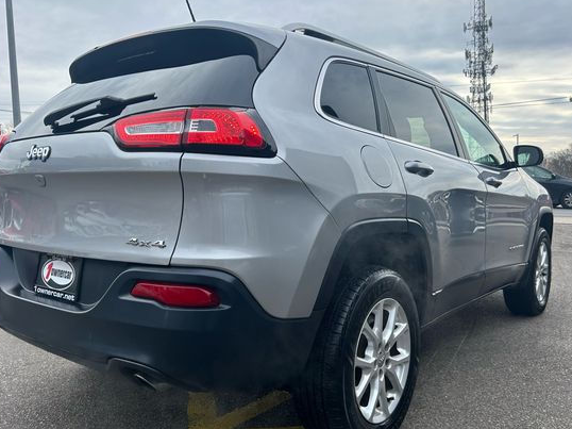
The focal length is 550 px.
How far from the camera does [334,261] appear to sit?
217 centimetres

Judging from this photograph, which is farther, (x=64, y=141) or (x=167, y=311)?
(x=64, y=141)

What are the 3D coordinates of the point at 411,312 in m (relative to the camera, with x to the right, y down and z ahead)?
(0.60, 0.47, 2.63)

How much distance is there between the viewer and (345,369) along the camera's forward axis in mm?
2172

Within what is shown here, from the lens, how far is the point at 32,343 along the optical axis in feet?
7.65

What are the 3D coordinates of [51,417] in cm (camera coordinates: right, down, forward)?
(-118, 103, 271)

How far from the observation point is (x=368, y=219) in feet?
7.71

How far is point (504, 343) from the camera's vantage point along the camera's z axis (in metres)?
3.95

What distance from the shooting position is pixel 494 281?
385cm

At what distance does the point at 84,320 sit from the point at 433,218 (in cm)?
179

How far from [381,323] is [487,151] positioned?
2126 mm

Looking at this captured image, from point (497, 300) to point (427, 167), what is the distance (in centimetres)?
298

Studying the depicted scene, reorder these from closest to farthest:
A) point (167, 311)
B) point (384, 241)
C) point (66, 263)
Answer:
point (167, 311) → point (66, 263) → point (384, 241)

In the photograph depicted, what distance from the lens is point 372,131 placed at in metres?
2.62

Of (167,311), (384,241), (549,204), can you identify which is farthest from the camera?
(549,204)

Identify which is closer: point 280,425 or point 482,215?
point 280,425

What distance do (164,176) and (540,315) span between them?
3.99 m

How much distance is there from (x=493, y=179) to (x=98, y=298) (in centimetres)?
282

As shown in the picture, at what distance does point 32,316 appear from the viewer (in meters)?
2.24

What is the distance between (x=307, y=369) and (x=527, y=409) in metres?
1.40

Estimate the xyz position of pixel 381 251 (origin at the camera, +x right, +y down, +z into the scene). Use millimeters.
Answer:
(449, 176, 2590)

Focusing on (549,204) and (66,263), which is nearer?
(66,263)

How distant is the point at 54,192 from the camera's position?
7.40 ft
